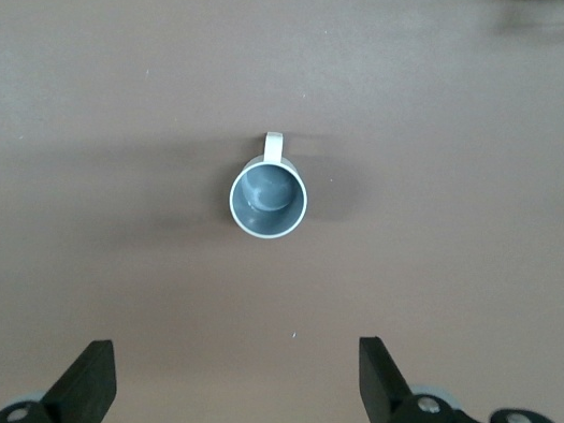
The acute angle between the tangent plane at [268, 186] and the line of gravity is 89°.
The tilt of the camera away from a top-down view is 16°.
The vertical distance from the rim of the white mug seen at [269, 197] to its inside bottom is 0.079 metres.
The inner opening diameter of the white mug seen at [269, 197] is 0.082 metres.
